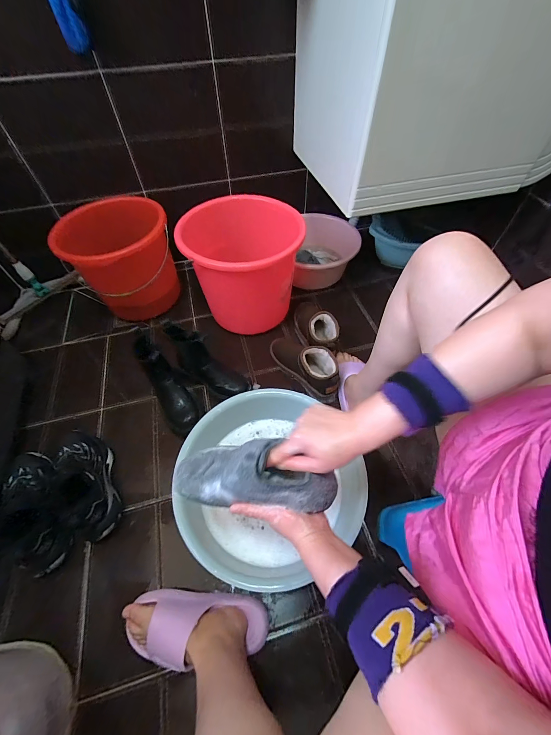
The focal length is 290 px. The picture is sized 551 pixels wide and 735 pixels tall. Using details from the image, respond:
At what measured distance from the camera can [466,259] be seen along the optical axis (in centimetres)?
44.5

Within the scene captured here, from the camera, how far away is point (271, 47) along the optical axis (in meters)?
1.120

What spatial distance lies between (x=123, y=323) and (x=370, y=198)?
3.026 feet

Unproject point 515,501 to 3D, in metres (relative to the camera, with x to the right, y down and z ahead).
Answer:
(0.247, 0.138, 0.301)

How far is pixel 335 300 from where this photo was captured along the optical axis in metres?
1.071

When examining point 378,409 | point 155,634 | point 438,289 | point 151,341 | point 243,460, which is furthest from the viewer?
point 151,341

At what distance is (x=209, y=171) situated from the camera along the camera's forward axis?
4.060 ft

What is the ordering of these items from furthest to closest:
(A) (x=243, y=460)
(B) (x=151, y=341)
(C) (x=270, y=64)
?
(C) (x=270, y=64) → (B) (x=151, y=341) → (A) (x=243, y=460)

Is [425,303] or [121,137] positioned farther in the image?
[121,137]

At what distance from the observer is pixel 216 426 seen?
2.381ft

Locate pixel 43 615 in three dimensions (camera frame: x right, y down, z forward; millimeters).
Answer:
(-459, 491, 578)

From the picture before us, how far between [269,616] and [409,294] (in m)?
0.674

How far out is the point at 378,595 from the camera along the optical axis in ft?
1.013

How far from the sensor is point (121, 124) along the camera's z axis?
0.967 metres

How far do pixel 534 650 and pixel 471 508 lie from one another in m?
0.123

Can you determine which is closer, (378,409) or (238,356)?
(378,409)

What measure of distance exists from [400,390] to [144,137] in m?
1.276

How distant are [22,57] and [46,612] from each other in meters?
1.531

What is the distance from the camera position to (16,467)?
0.708m

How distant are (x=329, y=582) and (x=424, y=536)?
192mm

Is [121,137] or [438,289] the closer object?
[438,289]

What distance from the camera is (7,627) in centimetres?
56.8

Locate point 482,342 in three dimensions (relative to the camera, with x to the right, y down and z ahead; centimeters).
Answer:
(22.3, -2.7, 31.4)
